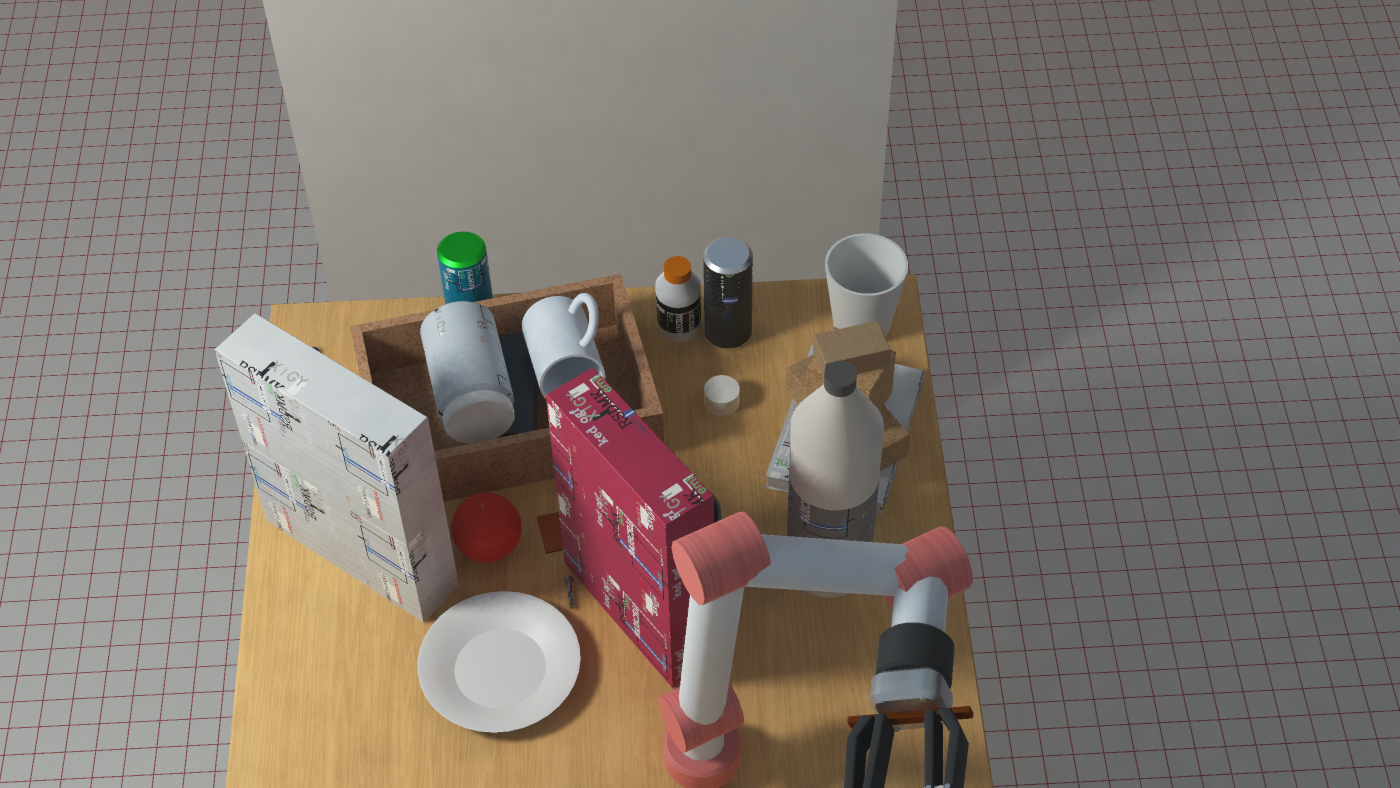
Operator: how far away is the spot at (509, 127) from the camera in this shot
Robot: Roughly 2.71 metres
Operator: Are the camera and the mug at (562, 339) separated by more than 1 metre?
Robot: Yes
Operator: From where this photo was taken, how far away is the bottle at (835, 462)?
Robot: Roughly 1.99 metres
Operator: depth from camera for the jar at (468, 372)
Robot: Roughly 2.20 metres
Operator: The spot at (509, 127) from the spot at (309, 406), distance?
Robot: Roughly 0.82 metres
Operator: Report the depth value at the box at (853, 347).
Robot: Roughly 2.17 metres
Operator: How far do you reckon the box at (853, 347) is from the bottle at (835, 462)?
Robot: Roughly 0.21 metres
Operator: camera to the spot at (358, 488) distance pls
Robot: Roughly 2.03 metres
